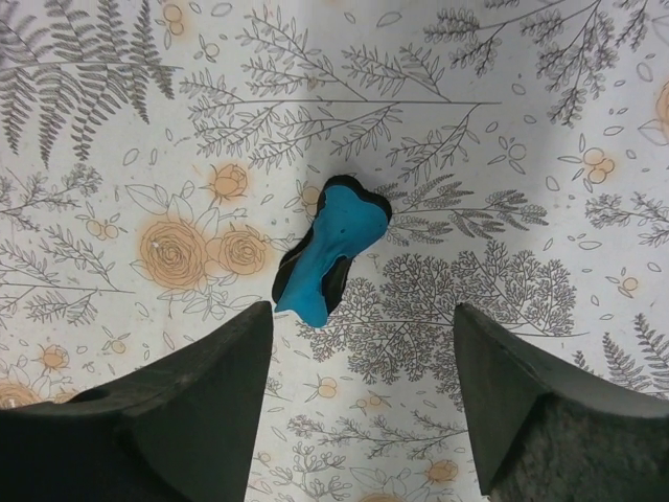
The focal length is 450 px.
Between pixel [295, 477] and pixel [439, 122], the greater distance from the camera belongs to pixel [295, 477].
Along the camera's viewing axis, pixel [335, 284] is 22.8 centimeters out.
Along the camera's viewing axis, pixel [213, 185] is 24.7 centimeters out.
